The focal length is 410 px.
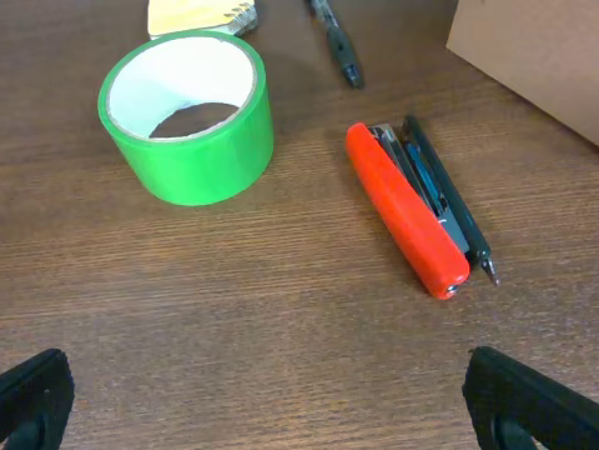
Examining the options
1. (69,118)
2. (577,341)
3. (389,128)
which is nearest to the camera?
(577,341)

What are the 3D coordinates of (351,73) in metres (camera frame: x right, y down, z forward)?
(0.034, -0.100, 0.269)

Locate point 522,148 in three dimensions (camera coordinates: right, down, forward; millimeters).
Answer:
(128, -44, 240)

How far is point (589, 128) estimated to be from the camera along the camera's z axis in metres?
0.236

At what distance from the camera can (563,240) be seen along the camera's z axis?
210 mm

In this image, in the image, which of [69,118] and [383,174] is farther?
[69,118]

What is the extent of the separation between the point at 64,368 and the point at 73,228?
159 mm

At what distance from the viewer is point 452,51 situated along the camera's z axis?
0.929 ft

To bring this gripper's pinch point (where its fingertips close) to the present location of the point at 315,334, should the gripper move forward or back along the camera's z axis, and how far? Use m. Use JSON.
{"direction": "forward", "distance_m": 0.096}

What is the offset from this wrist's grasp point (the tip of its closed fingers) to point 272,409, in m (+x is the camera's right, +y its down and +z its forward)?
(-0.005, 0.046, 0.081)

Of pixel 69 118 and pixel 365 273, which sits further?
pixel 69 118

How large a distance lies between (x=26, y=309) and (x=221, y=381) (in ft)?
0.367

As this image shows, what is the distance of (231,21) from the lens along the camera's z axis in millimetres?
288

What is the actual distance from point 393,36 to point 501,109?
0.093 m

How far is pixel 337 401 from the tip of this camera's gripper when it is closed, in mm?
95

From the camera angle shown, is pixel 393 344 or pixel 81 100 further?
pixel 81 100

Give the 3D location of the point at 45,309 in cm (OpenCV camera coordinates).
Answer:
(-13.2, 4.4, 20.1)

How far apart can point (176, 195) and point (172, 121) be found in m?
0.068

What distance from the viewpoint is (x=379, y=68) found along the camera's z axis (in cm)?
27.8

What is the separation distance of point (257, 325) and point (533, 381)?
13.4cm

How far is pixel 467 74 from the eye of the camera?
0.271 meters

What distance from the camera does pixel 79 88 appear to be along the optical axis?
0.931 feet

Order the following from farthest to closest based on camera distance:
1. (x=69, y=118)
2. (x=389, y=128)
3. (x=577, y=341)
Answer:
(x=69, y=118), (x=389, y=128), (x=577, y=341)

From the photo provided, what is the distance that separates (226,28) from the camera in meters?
0.289

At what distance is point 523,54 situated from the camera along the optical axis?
24.0 cm

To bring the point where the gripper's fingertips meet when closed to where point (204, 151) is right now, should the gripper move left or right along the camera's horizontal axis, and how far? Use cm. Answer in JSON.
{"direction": "left", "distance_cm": 3.9}

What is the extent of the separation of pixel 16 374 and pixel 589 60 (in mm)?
267
